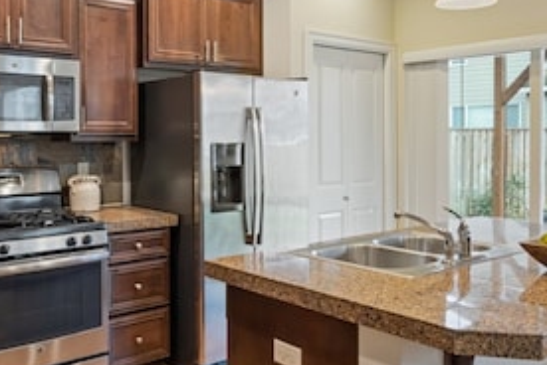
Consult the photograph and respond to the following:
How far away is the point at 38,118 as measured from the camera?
10.3 ft

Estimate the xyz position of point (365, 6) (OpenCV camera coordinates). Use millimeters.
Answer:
(683, -1355, 4696)

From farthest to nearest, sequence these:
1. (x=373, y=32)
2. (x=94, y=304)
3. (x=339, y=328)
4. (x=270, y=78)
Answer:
(x=373, y=32), (x=270, y=78), (x=94, y=304), (x=339, y=328)

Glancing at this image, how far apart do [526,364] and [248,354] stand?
927mm

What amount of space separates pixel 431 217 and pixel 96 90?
2815 mm

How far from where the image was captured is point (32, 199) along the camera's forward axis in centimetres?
342

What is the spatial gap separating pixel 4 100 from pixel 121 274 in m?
1.15

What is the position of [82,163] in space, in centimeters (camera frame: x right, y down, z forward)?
(-124, -12, 374)

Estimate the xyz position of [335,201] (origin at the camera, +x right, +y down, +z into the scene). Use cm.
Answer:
(44, 13, 461)

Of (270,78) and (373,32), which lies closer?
(270,78)

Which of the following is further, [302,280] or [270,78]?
[270,78]

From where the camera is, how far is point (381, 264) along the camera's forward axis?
8.18 feet

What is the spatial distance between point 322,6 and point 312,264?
108 inches

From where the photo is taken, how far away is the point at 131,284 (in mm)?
3376

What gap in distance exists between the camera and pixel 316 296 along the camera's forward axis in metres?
1.74

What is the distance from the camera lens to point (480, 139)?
4762 mm

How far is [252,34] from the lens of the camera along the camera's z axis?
4.21 meters

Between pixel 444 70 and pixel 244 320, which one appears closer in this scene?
pixel 244 320

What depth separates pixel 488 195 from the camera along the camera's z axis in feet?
15.5

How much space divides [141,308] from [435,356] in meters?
2.06

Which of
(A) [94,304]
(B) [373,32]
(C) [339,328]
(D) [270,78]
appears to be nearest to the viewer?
(C) [339,328]

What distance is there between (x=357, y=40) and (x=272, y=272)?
120 inches

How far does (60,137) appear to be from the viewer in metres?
3.53
